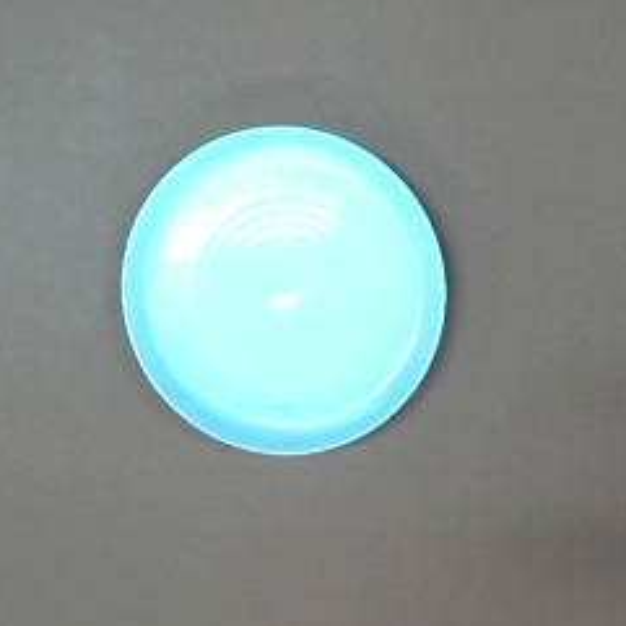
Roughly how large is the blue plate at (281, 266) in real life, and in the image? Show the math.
Physical size ≈ 18.5 cm
Opposite edges: (284, 128), (284, 453)
Apparent size = 453 - 128 = 325 px
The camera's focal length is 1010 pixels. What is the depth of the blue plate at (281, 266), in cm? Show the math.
Depth = focal length * physical size / apparent size = 1010 * 18.5 / 325 = 57.5 cm
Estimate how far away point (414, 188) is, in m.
0.58
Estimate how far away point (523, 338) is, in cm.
59.5
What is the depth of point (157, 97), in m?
0.57
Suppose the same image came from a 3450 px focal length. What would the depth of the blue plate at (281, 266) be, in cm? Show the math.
Depth = focal length * physical size / apparent size = 3450 * 18.5 / 325 = 196.4 cm
